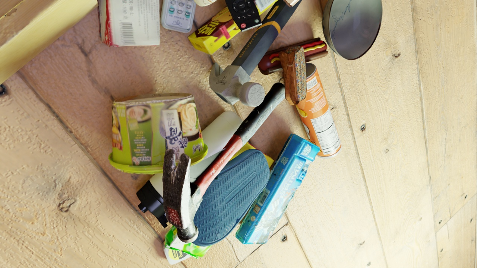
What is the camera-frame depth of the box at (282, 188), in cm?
71.8
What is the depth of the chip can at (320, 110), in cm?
71.2
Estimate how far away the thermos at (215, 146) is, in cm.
61.5
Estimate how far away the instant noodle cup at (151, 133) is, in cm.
50.9
